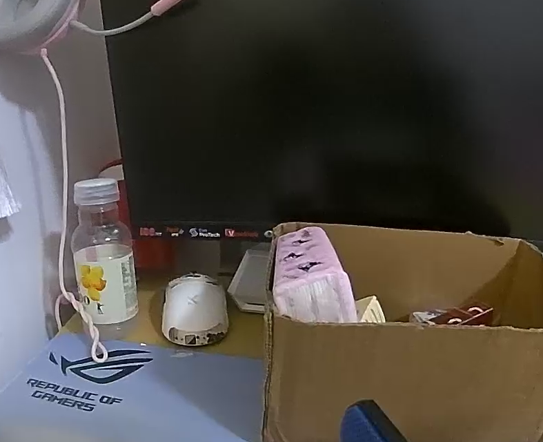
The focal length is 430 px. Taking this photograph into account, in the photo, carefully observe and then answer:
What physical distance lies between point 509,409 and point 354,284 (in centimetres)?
17.6

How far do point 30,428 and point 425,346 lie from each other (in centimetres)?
26.8

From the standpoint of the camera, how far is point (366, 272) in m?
0.358

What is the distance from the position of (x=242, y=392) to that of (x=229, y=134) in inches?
7.91

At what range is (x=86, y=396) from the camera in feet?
0.934

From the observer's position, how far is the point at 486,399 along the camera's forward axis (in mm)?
215

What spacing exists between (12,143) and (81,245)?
0.132 meters

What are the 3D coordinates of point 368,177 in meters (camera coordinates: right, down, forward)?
(0.080, -0.036, 0.344)

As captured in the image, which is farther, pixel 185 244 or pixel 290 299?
pixel 185 244

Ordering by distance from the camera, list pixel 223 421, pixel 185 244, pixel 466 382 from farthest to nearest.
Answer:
pixel 185 244 > pixel 223 421 > pixel 466 382

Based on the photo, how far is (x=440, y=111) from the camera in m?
0.321

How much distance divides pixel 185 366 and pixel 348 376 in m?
0.166

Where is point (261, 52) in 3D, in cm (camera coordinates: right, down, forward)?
(-0.2, -12.9, 31.0)

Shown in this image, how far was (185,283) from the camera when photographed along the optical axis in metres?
0.399

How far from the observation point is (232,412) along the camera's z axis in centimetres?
28.2

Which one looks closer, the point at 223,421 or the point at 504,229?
the point at 223,421

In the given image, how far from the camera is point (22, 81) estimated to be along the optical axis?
14.44 inches

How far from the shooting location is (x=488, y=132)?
324mm

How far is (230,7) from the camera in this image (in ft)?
0.973

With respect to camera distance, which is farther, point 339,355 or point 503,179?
point 503,179

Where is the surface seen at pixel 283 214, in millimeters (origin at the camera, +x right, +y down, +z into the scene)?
(11, -6, 358)

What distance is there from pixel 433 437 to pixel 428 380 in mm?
50

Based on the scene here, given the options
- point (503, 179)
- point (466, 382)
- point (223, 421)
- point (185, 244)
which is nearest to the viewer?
point (466, 382)
